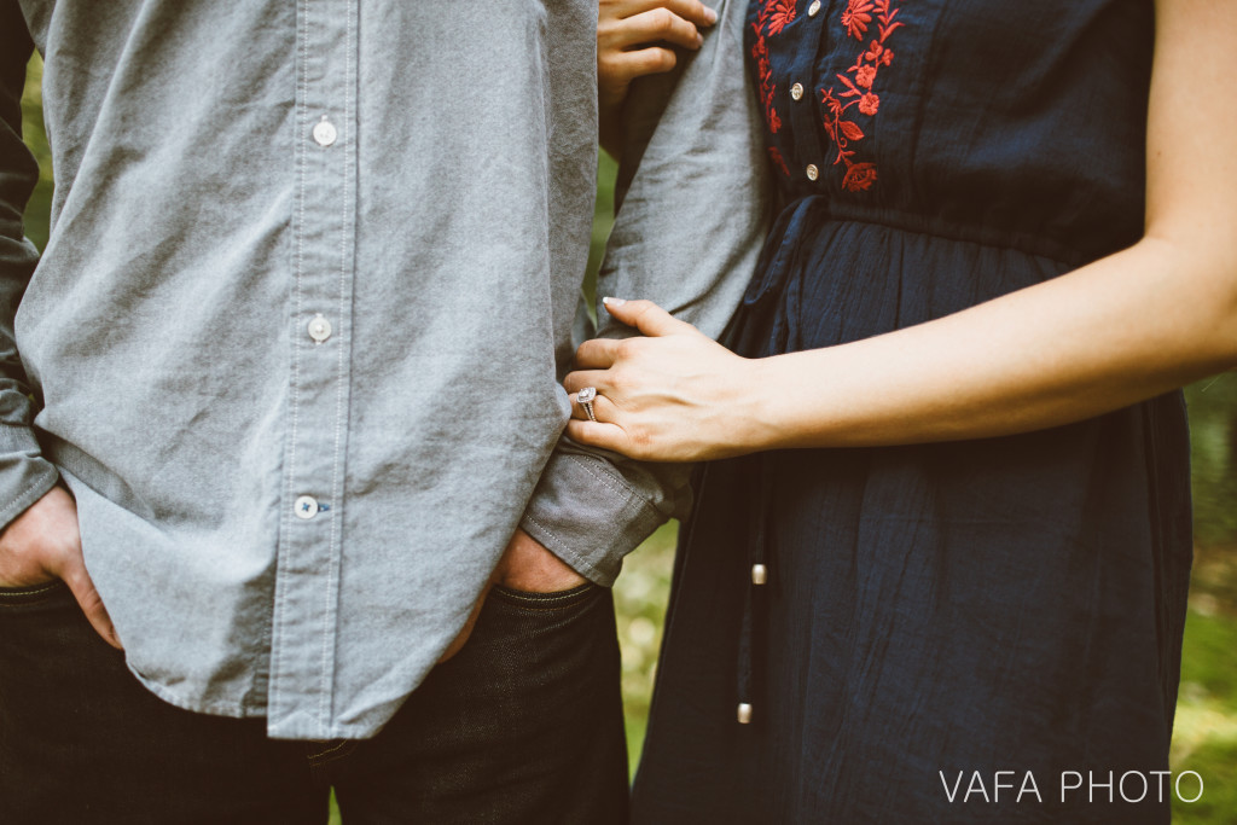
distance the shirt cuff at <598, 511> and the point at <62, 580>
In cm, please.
32.9

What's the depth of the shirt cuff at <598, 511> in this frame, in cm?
67.1

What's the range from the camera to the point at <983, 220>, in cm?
64.3

